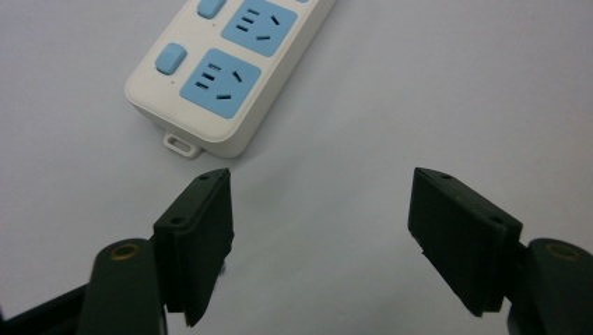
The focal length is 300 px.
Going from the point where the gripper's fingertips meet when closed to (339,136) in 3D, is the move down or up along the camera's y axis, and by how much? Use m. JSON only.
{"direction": "up", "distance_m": 0.027}

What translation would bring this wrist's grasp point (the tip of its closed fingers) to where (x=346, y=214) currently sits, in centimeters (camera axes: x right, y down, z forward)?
(1.8, 1.9, 5.8)

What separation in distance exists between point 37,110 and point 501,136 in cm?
29.5

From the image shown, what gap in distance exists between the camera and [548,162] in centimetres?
17.9

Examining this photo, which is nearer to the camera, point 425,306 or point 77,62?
point 425,306

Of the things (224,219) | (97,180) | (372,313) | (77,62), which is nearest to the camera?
(224,219)

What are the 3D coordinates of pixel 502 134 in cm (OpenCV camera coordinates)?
(12.6, -2.0, 18.5)

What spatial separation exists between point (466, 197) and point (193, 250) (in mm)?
70

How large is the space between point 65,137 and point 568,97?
32.0cm

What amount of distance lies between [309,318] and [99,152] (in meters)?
0.16

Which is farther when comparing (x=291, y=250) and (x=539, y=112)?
(x=539, y=112)

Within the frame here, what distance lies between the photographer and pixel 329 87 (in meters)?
0.20

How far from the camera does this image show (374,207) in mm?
173

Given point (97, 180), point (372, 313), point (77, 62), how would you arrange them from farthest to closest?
point (77, 62) → point (97, 180) → point (372, 313)

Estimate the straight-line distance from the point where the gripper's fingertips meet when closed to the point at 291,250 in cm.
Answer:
6.7

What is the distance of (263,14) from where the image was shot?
0.17 meters

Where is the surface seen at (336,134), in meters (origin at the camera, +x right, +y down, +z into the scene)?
(0.024, -0.020, 0.186)

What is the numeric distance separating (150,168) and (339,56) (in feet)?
0.46

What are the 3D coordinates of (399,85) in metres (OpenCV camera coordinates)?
(0.066, -0.053, 0.195)

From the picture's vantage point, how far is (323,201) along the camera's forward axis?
174 millimetres

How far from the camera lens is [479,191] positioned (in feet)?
0.57

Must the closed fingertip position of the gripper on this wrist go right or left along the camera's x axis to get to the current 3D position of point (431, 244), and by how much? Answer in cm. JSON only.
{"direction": "right", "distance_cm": 3.1}

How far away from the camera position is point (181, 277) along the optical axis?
69mm

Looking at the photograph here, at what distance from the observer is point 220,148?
16.3 cm

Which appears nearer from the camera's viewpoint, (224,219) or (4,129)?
(224,219)

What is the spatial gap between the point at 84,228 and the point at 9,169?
65 mm

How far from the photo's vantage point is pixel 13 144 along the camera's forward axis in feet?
0.62
